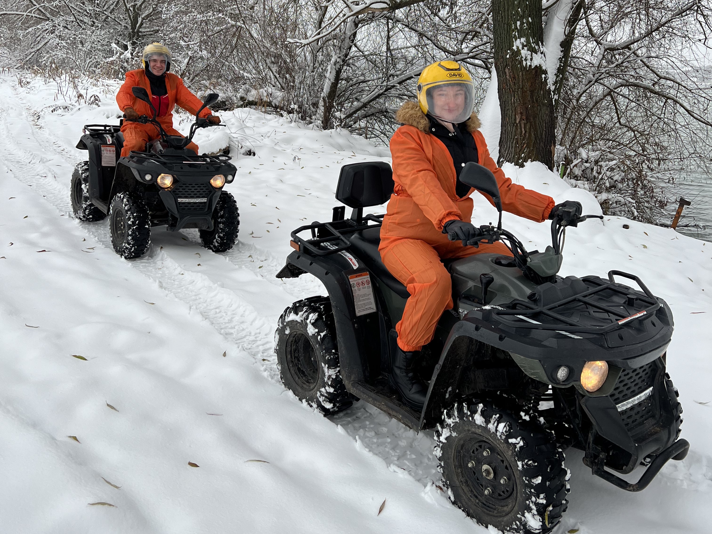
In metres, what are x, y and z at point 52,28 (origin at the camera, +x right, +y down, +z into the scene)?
(-10.41, -8.18, 19.84)

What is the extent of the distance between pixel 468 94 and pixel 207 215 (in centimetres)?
332

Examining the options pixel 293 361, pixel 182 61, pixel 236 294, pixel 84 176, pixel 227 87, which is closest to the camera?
pixel 293 361

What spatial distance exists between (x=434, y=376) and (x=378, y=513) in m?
0.65

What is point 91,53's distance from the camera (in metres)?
19.0

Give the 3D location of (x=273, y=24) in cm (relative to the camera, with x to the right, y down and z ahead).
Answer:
(-159, -469, 1119)

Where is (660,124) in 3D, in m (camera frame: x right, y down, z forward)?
(5.01, -2.35, 9.54)

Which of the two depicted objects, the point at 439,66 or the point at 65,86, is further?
the point at 65,86

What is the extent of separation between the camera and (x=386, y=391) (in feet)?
9.71

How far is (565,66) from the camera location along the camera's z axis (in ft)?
24.9

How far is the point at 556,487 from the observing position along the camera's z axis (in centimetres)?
223

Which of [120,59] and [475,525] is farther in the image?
[120,59]

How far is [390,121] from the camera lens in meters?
12.8

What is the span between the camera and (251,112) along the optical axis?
11.7m

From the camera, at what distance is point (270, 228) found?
6.46 m

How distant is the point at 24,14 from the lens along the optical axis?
19.4m

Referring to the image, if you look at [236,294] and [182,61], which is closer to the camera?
[236,294]

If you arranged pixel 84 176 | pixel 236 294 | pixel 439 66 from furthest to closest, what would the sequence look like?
pixel 84 176 > pixel 236 294 > pixel 439 66

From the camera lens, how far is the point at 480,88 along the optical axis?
33.7 ft

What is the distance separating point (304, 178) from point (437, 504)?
642 centimetres

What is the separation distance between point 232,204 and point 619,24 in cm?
663

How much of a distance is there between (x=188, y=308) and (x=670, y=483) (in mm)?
3312

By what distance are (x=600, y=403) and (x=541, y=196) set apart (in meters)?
1.19
